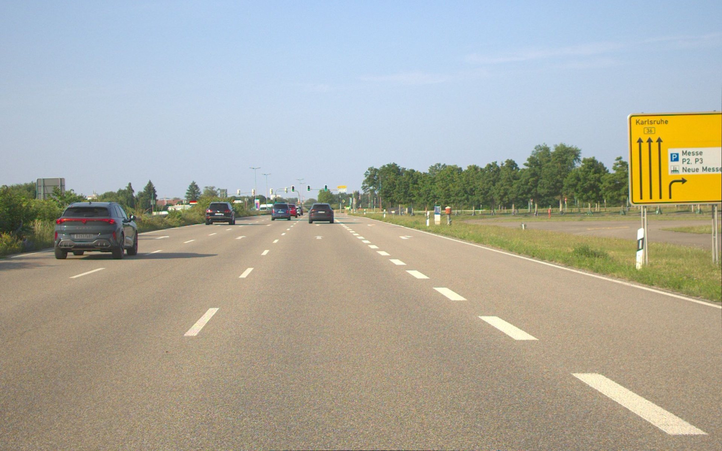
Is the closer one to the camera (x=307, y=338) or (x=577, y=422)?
(x=577, y=422)

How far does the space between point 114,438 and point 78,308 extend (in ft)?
34.7

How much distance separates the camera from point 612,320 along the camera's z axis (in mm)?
17315

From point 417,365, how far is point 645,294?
1073cm

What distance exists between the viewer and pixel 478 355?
13165 millimetres

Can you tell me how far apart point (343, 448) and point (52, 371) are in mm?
4624

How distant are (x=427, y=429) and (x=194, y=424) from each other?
1.65m

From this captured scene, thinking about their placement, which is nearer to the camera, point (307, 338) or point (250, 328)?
point (307, 338)

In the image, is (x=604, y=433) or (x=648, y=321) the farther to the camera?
(x=648, y=321)

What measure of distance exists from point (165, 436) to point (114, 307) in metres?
10.6

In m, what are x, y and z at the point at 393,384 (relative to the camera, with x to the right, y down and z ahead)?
(0.29, 1.39, 10.97)

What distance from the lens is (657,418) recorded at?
936 centimetres

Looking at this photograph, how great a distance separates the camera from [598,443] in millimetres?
8329

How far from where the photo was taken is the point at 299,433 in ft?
28.2

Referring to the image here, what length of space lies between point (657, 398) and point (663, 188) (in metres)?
21.5

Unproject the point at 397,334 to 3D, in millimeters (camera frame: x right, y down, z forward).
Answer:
(458, 1335, 15214)

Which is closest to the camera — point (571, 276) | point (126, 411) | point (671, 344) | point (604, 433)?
point (604, 433)

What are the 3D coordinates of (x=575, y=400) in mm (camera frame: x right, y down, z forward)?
(1706, 1408, 10150)

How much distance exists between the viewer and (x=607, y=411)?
9.61m

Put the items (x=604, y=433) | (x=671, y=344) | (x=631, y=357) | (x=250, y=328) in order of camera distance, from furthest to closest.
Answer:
(x=250, y=328) → (x=671, y=344) → (x=631, y=357) → (x=604, y=433)

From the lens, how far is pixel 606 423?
9031mm

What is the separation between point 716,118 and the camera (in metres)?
31.0

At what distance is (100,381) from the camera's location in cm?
1108
